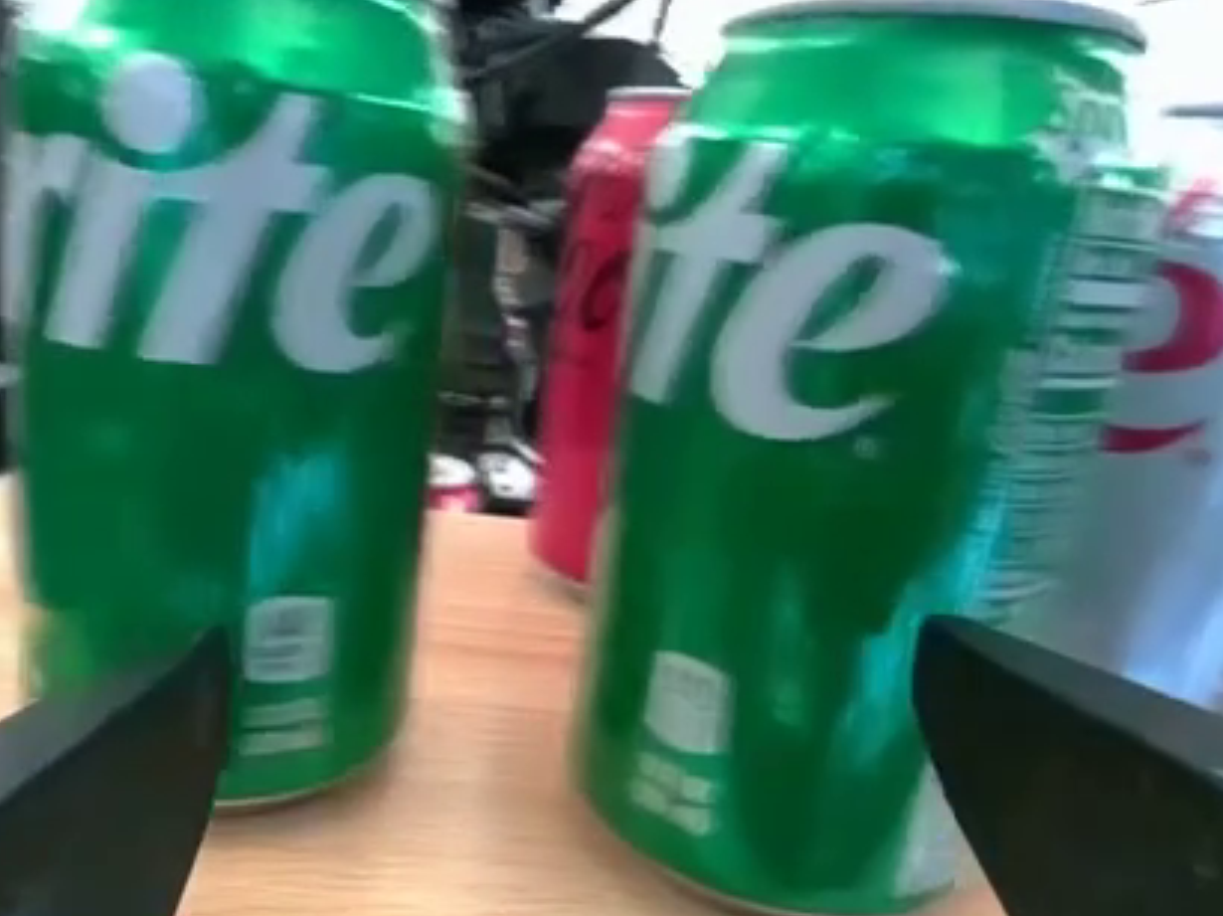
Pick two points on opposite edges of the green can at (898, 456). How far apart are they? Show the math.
Actual size: about 6.2 cm
Endpoints: (622, 420), (1078, 480)
Apparent size = sqrt((1078 - 622)^2 + (480 - 420)^2) = 460 px
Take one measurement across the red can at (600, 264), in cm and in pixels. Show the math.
Actual size: about 12.4 cm
Endpoints: (541, 558), (637, 87)
Apparent size = sqrt((637 - 541)^2 + (558 - 87)^2) = 481 px
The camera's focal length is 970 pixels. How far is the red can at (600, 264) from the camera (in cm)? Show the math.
Depth = focal length * actual size / apparent size = 970 * 12.4 / 481 = 25.0 cm
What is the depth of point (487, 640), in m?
0.235
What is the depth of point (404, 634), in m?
0.169
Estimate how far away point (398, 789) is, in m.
0.176
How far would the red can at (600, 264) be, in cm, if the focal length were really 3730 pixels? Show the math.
Depth = focal length * actual size / apparent size = 3730 * 12.4 / 481 = 96.2 cm
